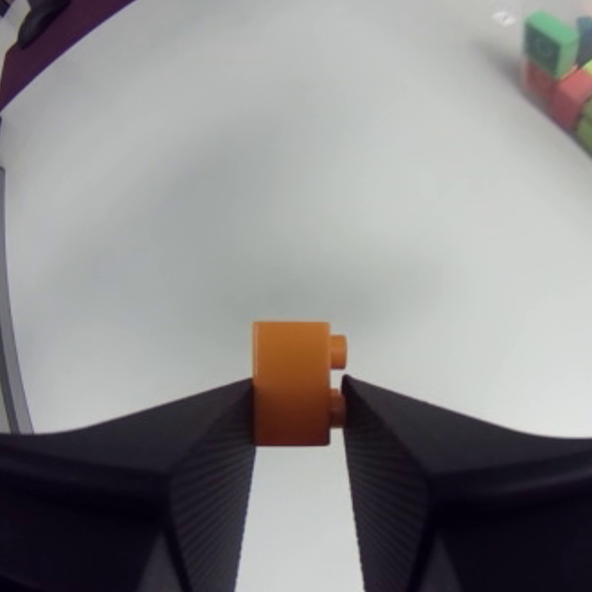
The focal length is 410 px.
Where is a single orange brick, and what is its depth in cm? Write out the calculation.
Pixel: (292, 382)
Opposite edges: (252, 384), (330, 384)
Size in pixels = 330 − 252 = 78 px
Actual size ≈ 1.9 cm
Distance = focal length × actual size ÷ size in pixels = 410 × 1.9 ÷ 78 = 10.0 cm
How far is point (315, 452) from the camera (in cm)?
20.2
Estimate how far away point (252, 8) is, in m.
0.341
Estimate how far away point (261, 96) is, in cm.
29.2
